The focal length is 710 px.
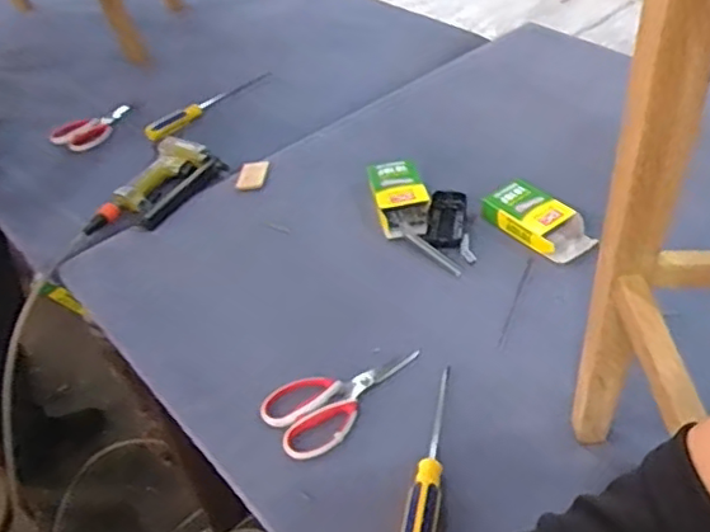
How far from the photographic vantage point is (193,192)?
1190 millimetres

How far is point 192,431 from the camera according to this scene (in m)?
0.852

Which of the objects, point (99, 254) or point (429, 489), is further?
point (99, 254)

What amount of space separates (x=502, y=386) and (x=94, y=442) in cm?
117.2

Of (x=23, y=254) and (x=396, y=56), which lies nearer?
(x=23, y=254)

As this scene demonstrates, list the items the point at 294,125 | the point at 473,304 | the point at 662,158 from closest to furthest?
1. the point at 662,158
2. the point at 473,304
3. the point at 294,125

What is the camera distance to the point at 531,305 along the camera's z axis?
913 millimetres

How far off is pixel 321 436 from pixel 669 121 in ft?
1.625

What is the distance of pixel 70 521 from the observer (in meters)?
1.689

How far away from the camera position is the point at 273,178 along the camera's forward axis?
1.198m

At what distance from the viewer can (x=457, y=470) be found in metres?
0.736

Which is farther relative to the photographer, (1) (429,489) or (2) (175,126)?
(2) (175,126)

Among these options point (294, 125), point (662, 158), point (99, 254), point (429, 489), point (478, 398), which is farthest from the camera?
point (294, 125)

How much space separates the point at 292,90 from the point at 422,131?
16.68 inches

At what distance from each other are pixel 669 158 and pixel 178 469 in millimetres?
1470

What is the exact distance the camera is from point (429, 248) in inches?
40.17

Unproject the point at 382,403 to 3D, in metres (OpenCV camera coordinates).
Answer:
(0.032, 0.158, 0.820)

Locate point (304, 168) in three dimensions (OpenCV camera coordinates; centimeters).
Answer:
(-8.4, -16.3, 118.5)

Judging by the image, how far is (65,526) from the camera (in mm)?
1686

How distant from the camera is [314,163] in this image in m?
1.184

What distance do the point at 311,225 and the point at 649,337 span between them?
0.691 meters

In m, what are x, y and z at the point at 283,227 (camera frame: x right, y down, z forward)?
(-0.113, -0.061, 1.135)

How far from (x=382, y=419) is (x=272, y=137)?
2.822 feet
